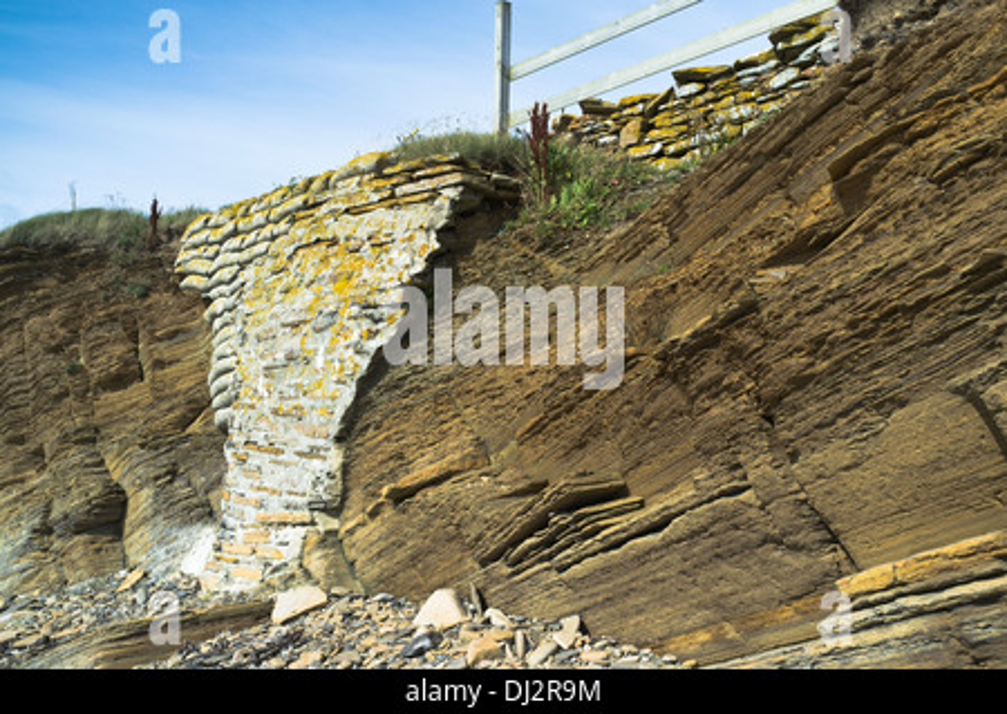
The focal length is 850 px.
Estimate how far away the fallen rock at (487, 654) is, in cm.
495.3
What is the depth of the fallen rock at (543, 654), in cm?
485.9
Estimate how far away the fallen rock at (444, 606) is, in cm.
568.4
